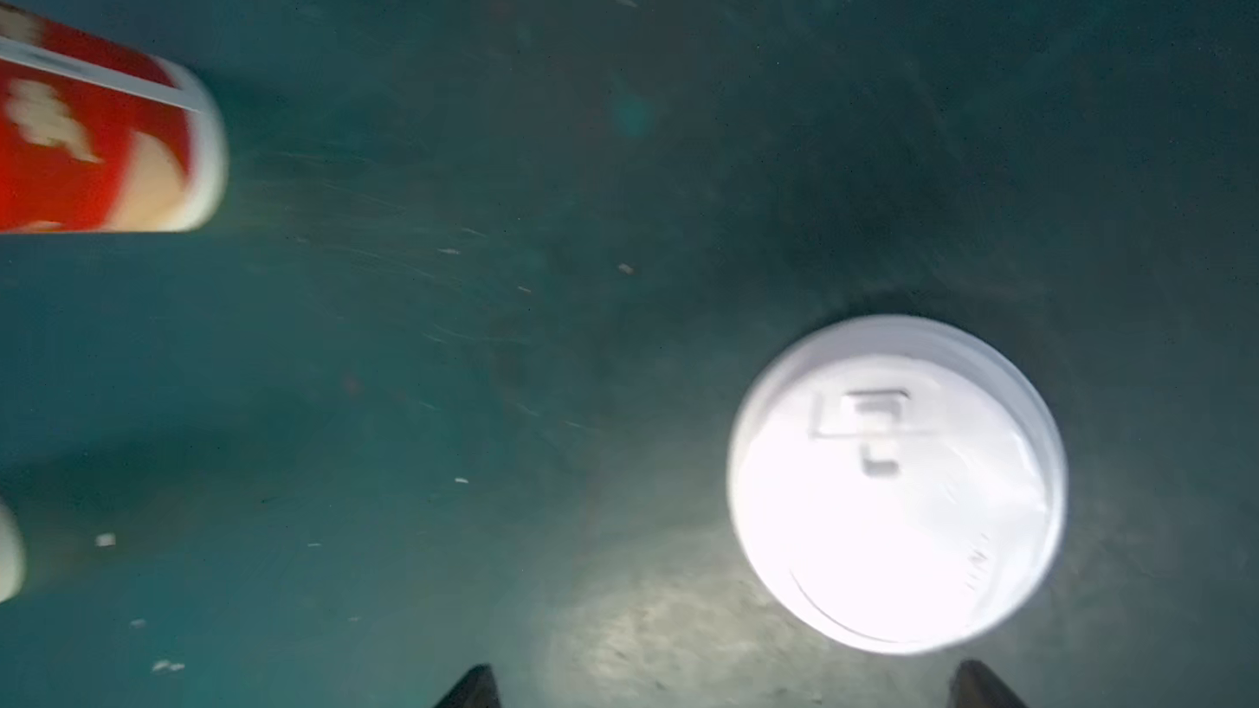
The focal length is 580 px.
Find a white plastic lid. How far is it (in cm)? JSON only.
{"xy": [898, 469], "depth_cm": 15.7}
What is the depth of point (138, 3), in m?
0.227
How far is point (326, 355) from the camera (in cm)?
22.4
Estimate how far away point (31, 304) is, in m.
0.265
